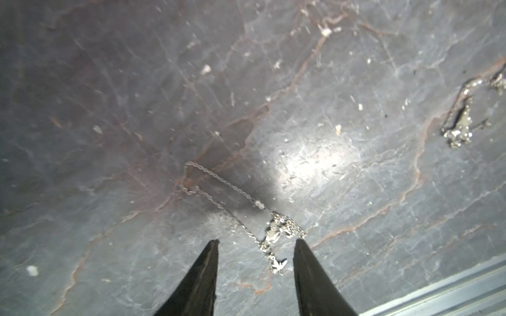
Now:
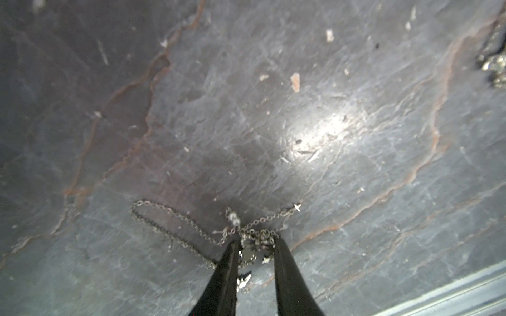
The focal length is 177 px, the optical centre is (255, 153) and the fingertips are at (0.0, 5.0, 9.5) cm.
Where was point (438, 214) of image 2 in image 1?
[418, 228]
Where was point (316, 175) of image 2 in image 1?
[342, 189]
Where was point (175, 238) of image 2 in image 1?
[240, 225]
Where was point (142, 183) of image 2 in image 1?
[229, 181]
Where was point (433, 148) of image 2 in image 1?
[416, 180]
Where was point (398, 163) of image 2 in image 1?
[394, 187]
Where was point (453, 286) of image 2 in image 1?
[429, 289]
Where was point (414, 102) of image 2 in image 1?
[405, 150]
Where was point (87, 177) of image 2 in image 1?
[196, 172]
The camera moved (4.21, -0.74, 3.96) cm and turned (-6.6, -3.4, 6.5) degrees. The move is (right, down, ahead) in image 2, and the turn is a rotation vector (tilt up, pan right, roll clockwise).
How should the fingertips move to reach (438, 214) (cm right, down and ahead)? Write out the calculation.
In image 1: (418, 228)
Lens distortion: small, but non-square pixels can throw off triangulation
Depth ≈ 9.7 cm
Right of the camera = (x - centre x) · depth / focal length = (438 - 255) · 9.7 / 177 = 10.0 cm
Down from the camera = (y - centre y) · depth / focal length = (214 - 153) · 9.7 / 177 = 3.3 cm
Offset = (right, down, depth) - fingertips = (10.0, 3.3, 9.7) - (0.0, 5.0, 9.5) = (10.0, -1.7, 0.2) cm
Would the fingertips close on that exact spot? no
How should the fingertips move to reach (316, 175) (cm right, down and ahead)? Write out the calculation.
In image 1: (342, 189)
Lens distortion: small
Corrected for the turn = (342, 189) rotated by (6.6, 3.4, -6.5) degrees = (357, 158)
Shift in x = 357 - 316 = 41 px
Pixels from centre = 357 - 255 = 102 px
Depth = (focal length · move right - pixels from centre · move ahead) / shift = (177 · 4.21 - 102 · 3.96) / 41 = (745.17 - 403.92) / 41 = 341.25 / 41 = 8.3 cm
Right of the camera = (x - centre x) · depth / focal length = (316 - 255) · 8.3 / 177 = 2.9 cm
Down from the camera = (y - centre y) · depth / focal length = (175 - 153) · 8.3 / 177 = 1.0 cm
Offset = (right, down, depth) - fingertips = (2.9, 1.0, 8.3) - (0.0, 5.0, 9.5) = (2.9, -4.0, -1.2) cm
Would the fingertips close on that exact spot? no
